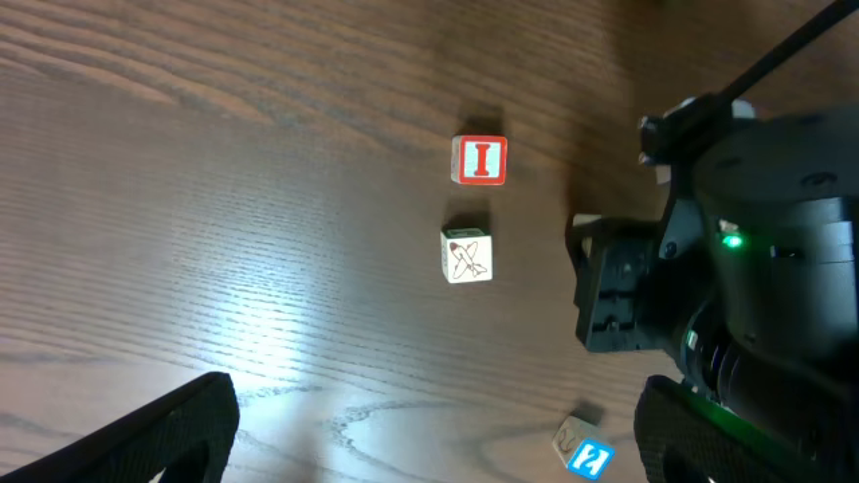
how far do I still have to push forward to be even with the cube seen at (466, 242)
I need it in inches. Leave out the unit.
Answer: 7.2
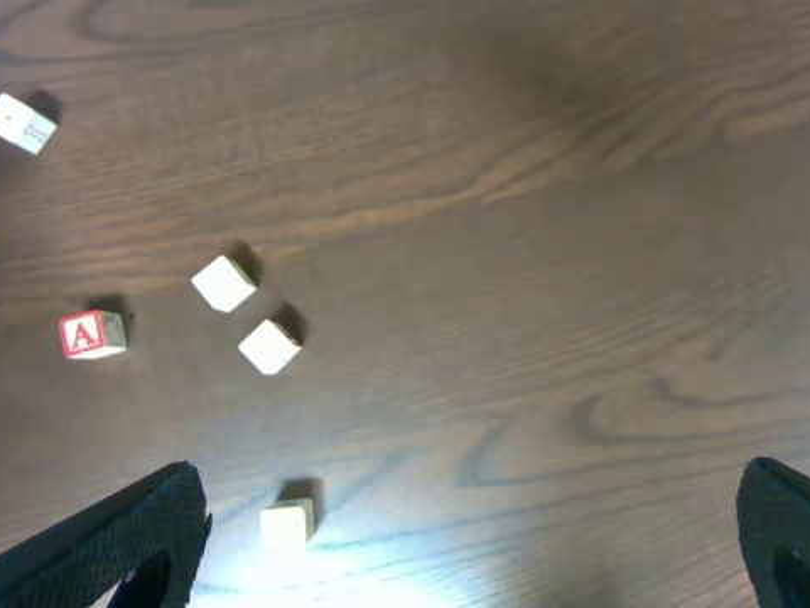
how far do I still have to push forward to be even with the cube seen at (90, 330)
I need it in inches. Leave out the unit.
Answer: 11.4
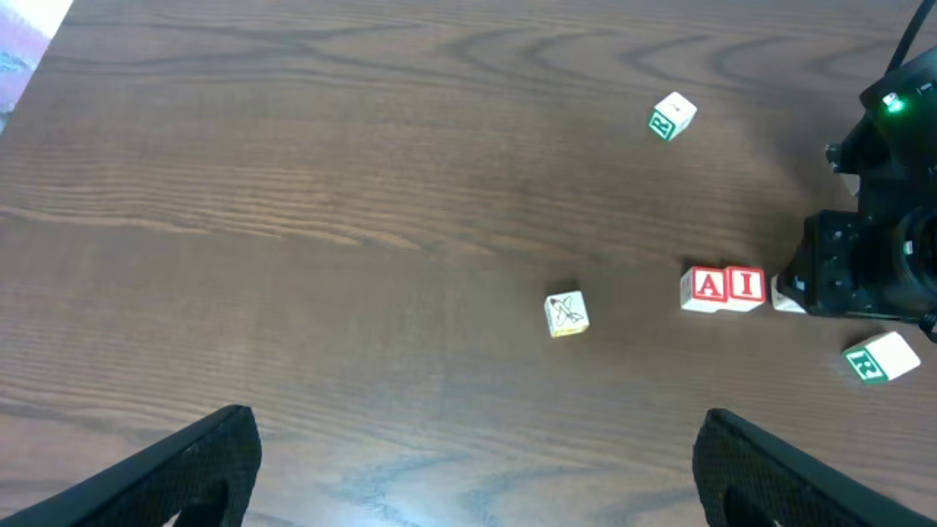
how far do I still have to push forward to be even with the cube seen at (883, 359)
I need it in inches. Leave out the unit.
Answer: 9.1
